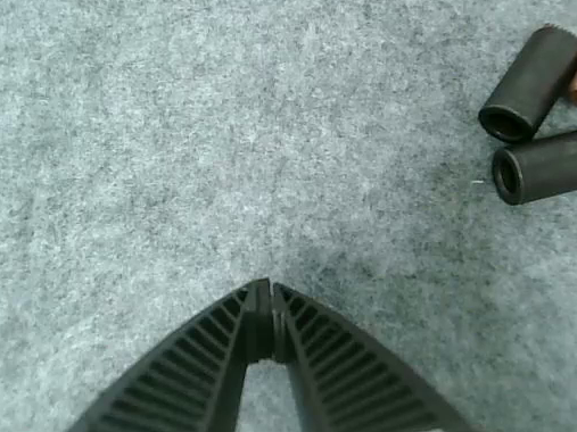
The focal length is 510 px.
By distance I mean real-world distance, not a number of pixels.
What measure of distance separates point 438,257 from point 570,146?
0.049m

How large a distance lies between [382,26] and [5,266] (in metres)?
0.148

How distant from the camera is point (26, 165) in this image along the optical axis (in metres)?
0.174

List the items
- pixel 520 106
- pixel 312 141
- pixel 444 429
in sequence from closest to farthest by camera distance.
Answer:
pixel 444 429, pixel 520 106, pixel 312 141

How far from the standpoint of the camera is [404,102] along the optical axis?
17.1 cm

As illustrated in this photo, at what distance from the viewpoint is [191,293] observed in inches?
6.26

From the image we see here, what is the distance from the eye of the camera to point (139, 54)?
0.597 feet

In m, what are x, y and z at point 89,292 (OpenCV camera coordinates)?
(-0.061, 0.024, 0.161)

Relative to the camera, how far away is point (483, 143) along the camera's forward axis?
0.541ft

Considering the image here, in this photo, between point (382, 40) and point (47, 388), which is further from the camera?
point (382, 40)

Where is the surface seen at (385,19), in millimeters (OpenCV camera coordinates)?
(34, -69, 179)

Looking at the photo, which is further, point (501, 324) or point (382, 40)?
point (382, 40)

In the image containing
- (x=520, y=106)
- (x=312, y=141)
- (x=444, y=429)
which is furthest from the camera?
(x=312, y=141)

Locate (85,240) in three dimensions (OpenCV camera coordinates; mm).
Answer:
(-64, 8, 166)

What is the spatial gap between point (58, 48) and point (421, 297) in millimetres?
151

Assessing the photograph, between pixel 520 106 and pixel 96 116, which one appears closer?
pixel 520 106

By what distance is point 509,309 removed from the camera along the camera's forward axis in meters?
0.151

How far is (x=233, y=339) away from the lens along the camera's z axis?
0.106 m

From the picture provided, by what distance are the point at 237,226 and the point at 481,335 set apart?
81 millimetres

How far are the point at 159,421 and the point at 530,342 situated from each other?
0.112 metres

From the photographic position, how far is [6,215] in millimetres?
170

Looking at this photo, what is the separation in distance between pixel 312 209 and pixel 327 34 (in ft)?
0.211

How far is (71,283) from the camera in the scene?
0.163 metres
